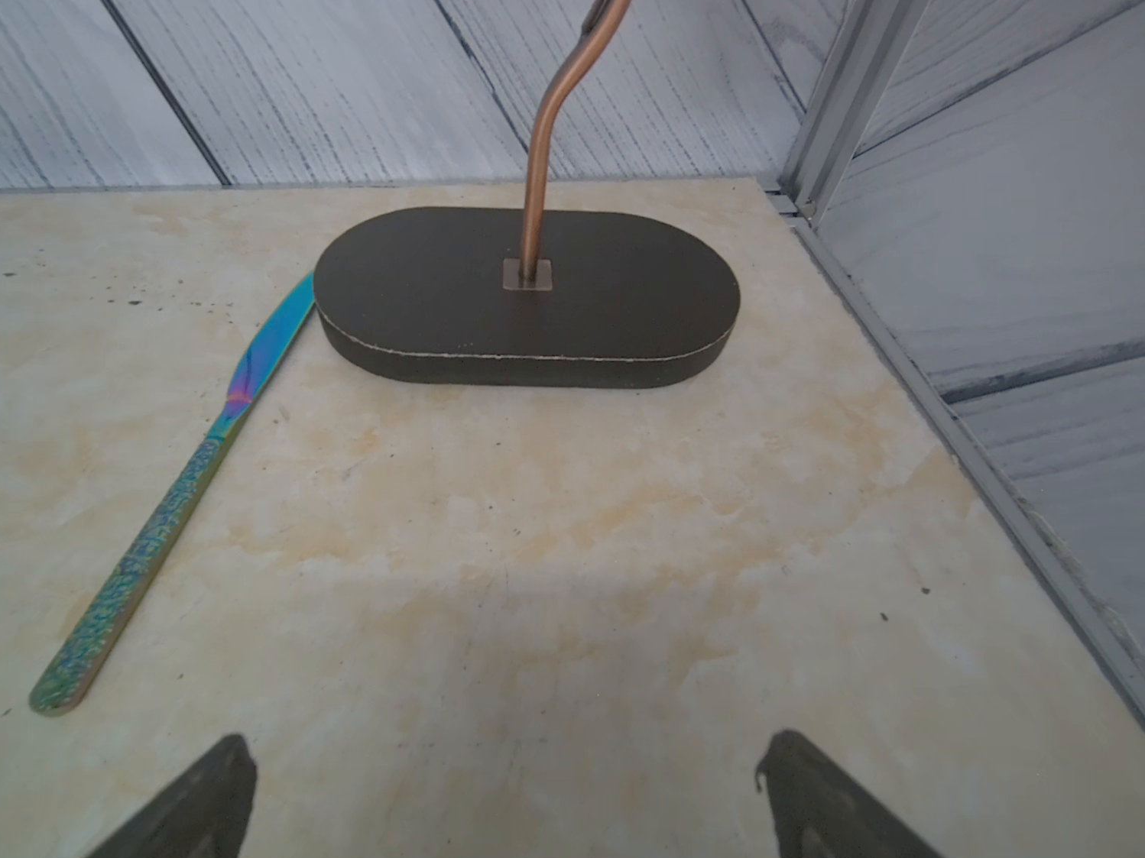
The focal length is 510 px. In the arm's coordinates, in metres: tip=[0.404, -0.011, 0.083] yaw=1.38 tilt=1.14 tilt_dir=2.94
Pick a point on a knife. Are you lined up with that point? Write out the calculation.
Knife: pixel (170, 517)
Going straight down, the gripper lands at: (508, 797)
Error right in the picture: about -0.130 m
Error up in the picture: about 0.081 m
Picture right, in the arm's axes = (cos(yaw), sin(yaw)) = (cos(1.38), sin(1.38)) = (0.190, 0.982)
Picture up, in the arm's axes = (-sin(yaw), cos(yaw)) = (-0.982, 0.190)
Move = error right * picture right + error up * picture up = -0.130 * (0.190, 0.982) + 0.081 * (-0.982, 0.190) = (-0.104, -0.112) m
Target = tip + move = (0.404, -0.011) + (-0.104, -0.112) = (0.300, -0.123) m
Distance to move = sqrt((-0.104)^2 + (-0.112)^2) = 0.153 m
Lined up (within 0.02 m)? 0.153 >= 0.02, so no
